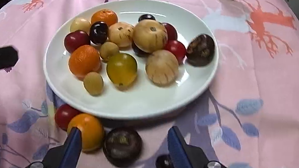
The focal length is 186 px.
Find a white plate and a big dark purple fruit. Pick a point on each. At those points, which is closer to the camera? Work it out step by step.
White plate: at (152, 100), depth ≈ 22.4 cm
Big dark purple fruit: at (122, 147), depth ≈ 17.8 cm
Compare the depths: 17.8 < 22.4
Answer: big dark purple fruit
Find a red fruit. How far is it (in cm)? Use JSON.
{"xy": [66, 116], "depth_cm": 20.1}
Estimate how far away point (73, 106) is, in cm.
19.6
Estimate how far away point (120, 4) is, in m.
0.339
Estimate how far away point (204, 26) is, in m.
0.269
